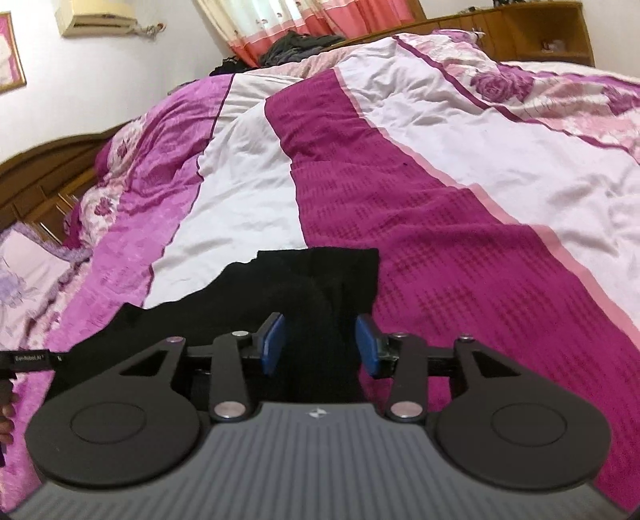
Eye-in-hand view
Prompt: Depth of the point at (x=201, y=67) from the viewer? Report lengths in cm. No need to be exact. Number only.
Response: 228

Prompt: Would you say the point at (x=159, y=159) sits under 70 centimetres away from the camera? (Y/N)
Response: N

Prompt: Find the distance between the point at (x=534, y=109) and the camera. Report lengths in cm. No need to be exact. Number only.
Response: 35

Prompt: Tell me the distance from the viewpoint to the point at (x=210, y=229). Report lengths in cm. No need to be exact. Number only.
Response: 51

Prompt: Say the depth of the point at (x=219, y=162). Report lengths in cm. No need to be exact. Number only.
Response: 76

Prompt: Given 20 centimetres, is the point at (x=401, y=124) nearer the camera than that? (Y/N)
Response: N

